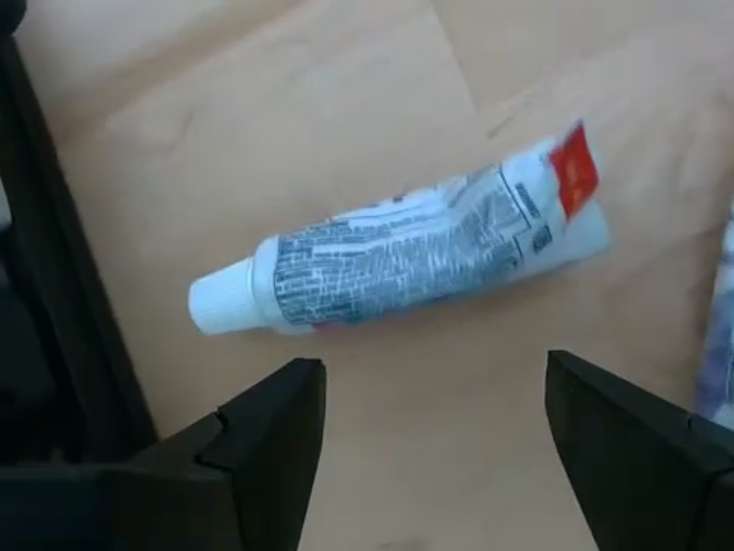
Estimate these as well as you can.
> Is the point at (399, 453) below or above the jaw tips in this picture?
below
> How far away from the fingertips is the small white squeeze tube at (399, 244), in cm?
2.9
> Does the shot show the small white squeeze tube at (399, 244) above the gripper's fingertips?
yes
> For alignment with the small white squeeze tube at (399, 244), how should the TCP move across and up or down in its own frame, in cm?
0.7 left, 2.4 up
